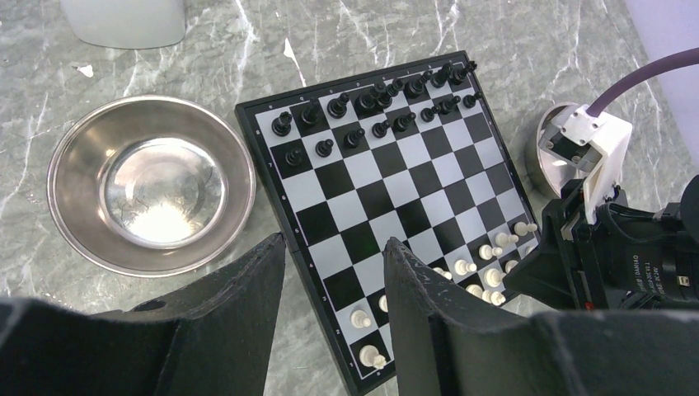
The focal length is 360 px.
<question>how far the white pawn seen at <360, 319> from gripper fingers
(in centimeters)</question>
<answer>Approximately 19.0 centimeters</answer>
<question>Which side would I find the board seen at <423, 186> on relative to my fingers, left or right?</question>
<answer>Right</answer>
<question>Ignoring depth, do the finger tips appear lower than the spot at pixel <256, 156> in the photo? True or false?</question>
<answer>True</answer>
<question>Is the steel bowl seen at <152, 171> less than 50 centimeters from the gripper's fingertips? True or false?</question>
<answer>True</answer>
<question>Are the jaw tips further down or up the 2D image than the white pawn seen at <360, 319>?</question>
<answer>Up</answer>
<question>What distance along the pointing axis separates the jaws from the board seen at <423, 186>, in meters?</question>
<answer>Approximately 0.166 meters</answer>
